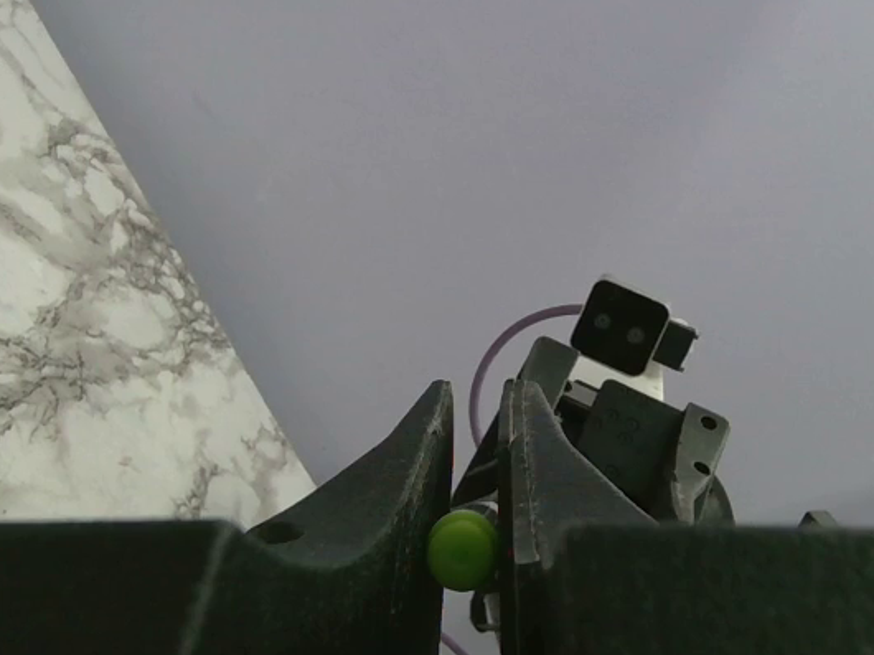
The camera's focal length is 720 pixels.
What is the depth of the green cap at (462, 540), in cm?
10.0
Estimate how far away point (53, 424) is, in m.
0.394
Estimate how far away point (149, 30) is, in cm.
65.5
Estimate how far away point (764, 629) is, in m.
0.032
